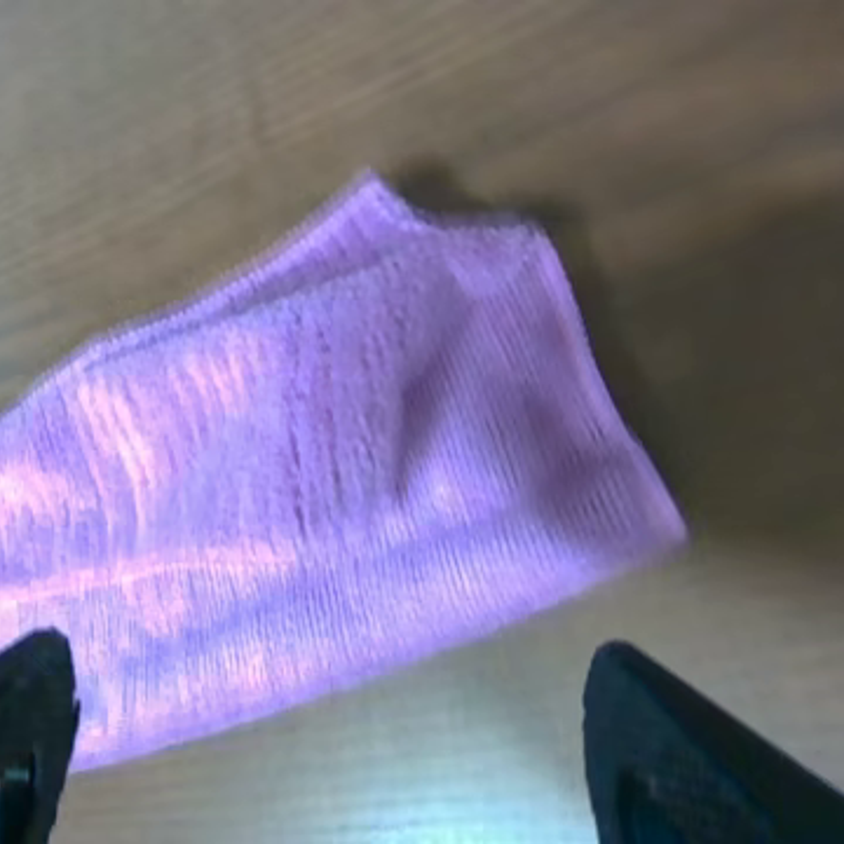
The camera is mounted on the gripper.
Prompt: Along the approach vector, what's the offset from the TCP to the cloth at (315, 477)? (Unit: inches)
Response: 3.3 in

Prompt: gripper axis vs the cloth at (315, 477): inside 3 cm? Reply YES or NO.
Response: YES

